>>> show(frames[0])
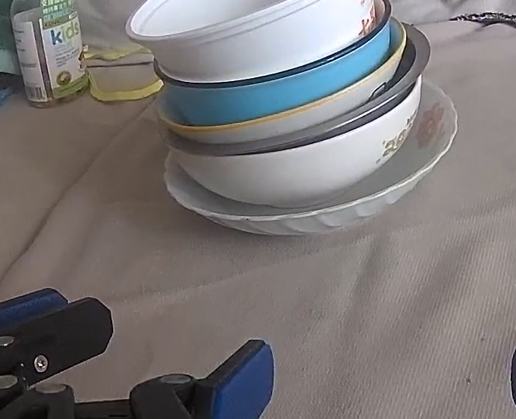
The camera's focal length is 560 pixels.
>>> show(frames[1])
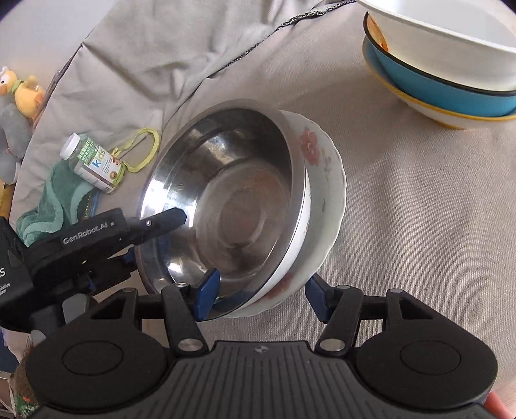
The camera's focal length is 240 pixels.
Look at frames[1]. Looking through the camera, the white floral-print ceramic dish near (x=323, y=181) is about 12.9 centimeters away.
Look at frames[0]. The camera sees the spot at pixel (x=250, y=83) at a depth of 26.7 centimeters.
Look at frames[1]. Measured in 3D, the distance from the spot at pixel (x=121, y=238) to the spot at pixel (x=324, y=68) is 28.6 centimeters.
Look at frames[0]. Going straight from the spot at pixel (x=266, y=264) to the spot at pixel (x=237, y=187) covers 4.2 centimeters.
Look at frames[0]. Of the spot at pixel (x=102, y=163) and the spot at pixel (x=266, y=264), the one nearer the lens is the spot at pixel (x=266, y=264).
